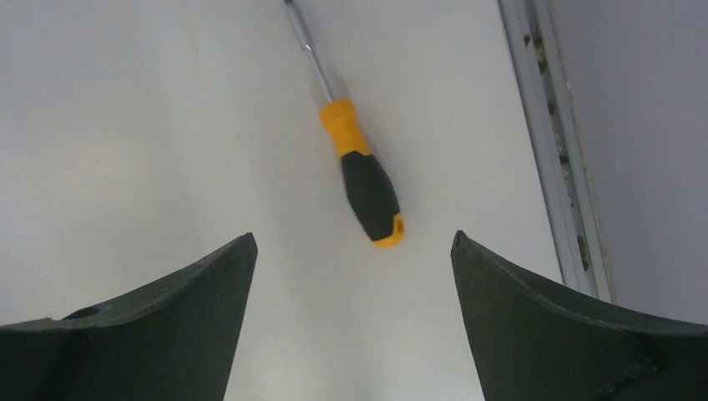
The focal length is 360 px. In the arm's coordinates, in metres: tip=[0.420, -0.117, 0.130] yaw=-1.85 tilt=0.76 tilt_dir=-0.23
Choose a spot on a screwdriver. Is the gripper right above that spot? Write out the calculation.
Screwdriver: pixel (367, 183)
Going straight down, the gripper lands at: (360, 206)
Gap right in the picture ≈ 0.005 m
Gap up in the picture ≈ 0.016 m
Picture right, in the arm's axes = (cos(yaw), sin(yaw)) = (cos(-1.85), sin(-1.85)) = (-0.276, -0.961)
Picture up, in the arm's axes = (-sin(yaw), cos(yaw)) = (0.961, -0.276)
Move = gap right × picture right + gap up × picture up = 0.005 × (-0.276, -0.961) + 0.016 × (0.961, -0.276) = (0.014, -0.009) m
New position = tip + move = (0.420, -0.117) + (0.014, -0.009) = (0.434, -0.126) m
Distance to move = √(0.014² + (-0.009)²) = 0.017 m
Lined up (within 0.02 m)? 0.017 < 0.02, so yes
